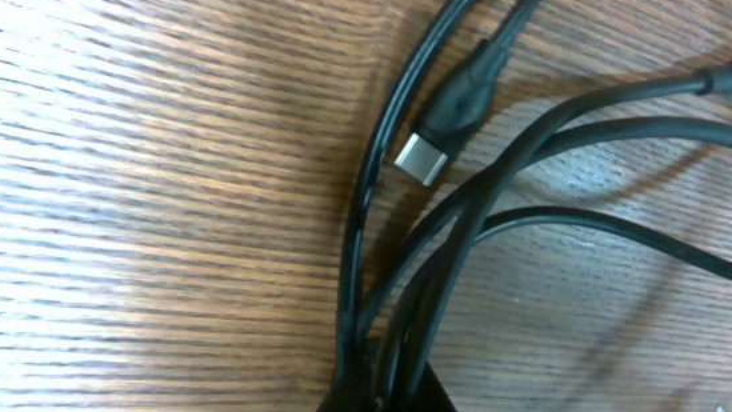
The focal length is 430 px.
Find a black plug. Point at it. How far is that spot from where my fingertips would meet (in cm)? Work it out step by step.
Where the fingertips would meet: pixel (387, 363), depth: about 9.5 cm
Black plug: pixel (454, 114), depth: about 8.4 cm
Ahead = object depth - fingertip depth = 8.4 - 9.5 = -1.1 cm
Right of the fingertips: about 1.3 cm
Down from the fingertips: about -5.3 cm
Straight-line distance = sqrt(ahead^2 + right^2 + down^2) = sqrt((-1.1)^2 + 1.3^2 + (-5.3)^2) = 5.6 cm
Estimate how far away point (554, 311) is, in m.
0.11
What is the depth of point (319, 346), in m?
0.09
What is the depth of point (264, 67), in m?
0.07
